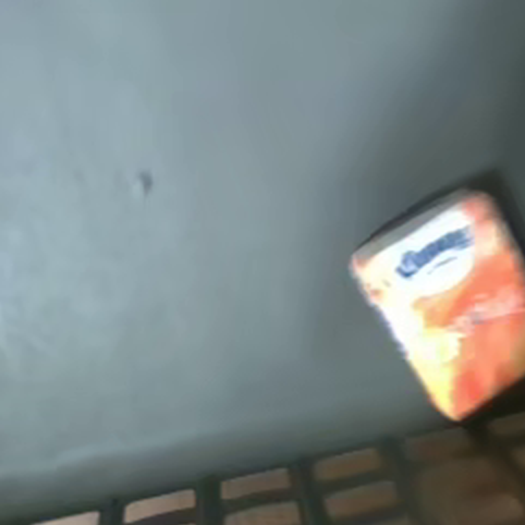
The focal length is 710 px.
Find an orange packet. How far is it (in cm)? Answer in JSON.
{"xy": [438, 271], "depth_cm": 26.2}
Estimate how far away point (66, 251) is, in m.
0.256
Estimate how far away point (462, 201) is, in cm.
26.3
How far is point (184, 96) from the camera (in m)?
0.250
